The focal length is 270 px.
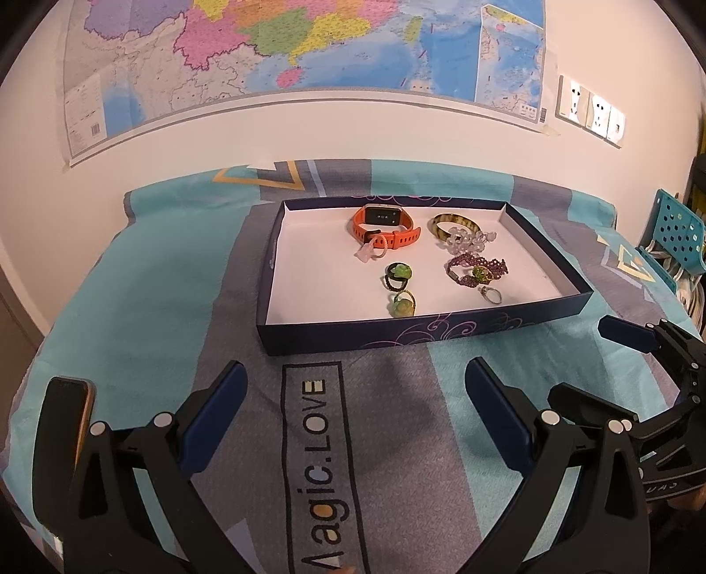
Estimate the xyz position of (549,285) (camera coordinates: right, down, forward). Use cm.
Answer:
(20.9, 0.1, 23.9)

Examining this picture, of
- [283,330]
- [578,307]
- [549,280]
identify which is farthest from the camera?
[549,280]

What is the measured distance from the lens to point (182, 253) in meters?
0.27

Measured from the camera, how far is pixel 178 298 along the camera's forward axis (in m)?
0.21

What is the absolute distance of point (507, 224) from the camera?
32.4cm

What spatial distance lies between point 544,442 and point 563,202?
0.56m

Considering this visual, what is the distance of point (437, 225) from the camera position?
29.4 cm

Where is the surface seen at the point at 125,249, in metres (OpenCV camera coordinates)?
(-0.321, -0.050, 0.276)

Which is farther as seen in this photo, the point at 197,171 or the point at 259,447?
the point at 197,171

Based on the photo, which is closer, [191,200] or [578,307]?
[578,307]

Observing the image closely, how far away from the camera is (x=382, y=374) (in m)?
0.17

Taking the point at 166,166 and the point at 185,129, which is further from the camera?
the point at 166,166

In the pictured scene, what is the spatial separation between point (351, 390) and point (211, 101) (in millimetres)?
416

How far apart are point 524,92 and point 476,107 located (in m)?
0.11

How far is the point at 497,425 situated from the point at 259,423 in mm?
129

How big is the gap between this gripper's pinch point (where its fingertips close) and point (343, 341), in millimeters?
43

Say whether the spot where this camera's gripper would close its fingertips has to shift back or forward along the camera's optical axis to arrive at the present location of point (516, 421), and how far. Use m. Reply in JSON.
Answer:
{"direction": "back", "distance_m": 0.065}

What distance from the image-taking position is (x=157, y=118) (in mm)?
285

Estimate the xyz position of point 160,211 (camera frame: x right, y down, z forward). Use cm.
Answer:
(-32.7, -12.2, 35.6)

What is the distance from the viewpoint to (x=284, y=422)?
0.465 ft

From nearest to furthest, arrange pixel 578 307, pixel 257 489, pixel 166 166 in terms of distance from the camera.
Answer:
pixel 257 489
pixel 578 307
pixel 166 166

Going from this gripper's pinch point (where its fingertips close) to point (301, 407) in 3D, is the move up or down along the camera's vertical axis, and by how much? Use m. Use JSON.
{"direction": "down", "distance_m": 0.039}

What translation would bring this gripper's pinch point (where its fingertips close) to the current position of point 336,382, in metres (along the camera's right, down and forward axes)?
(-0.012, 0.027, 0.035)

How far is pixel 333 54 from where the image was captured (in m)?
0.27

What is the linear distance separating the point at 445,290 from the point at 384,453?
14.8 cm

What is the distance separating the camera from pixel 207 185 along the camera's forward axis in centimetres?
35.5

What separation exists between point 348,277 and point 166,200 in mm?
352
